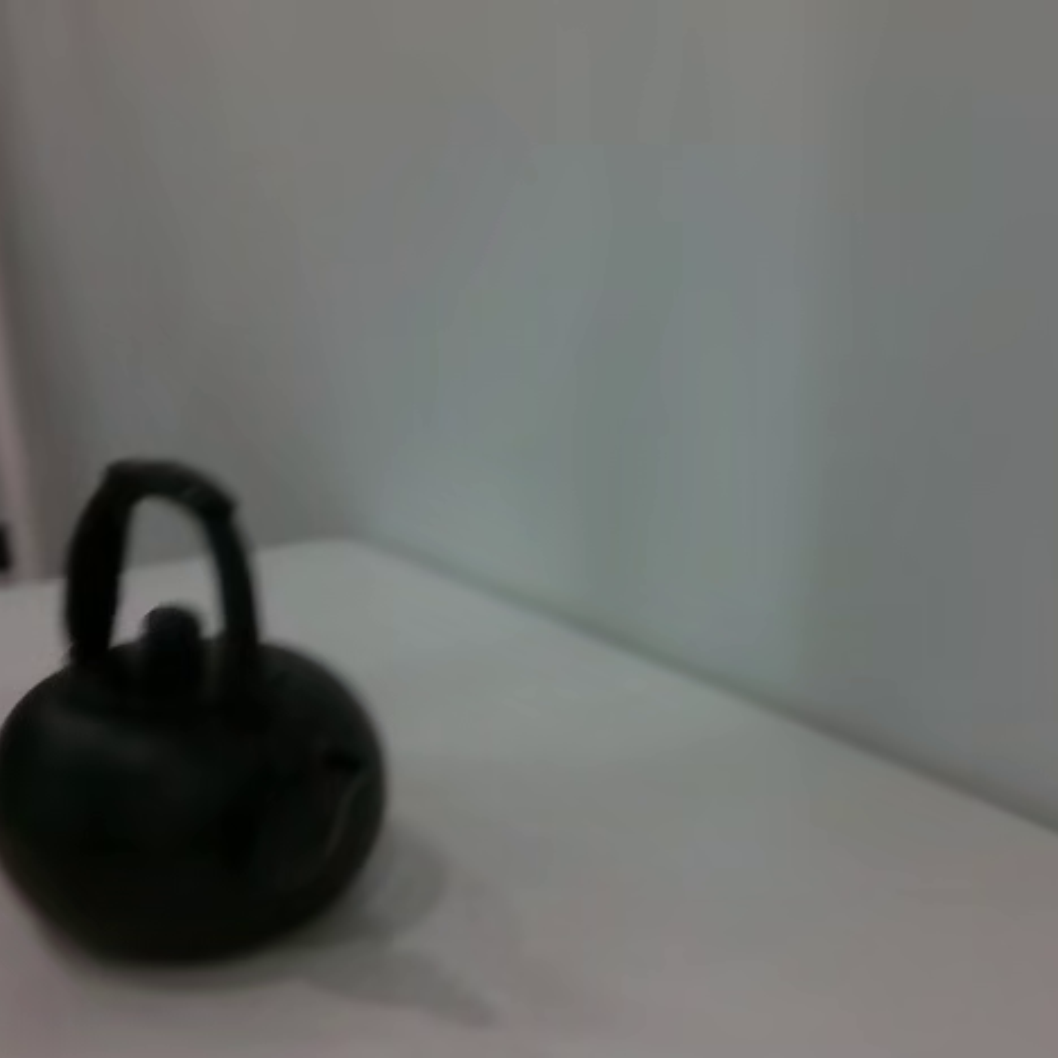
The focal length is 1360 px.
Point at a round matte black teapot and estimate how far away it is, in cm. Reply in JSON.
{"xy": [179, 817], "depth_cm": 40.7}
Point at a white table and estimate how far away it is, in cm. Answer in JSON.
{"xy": [765, 907], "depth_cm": 46.4}
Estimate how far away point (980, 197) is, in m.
0.495
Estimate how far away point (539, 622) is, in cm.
76.5
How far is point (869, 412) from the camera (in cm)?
55.6
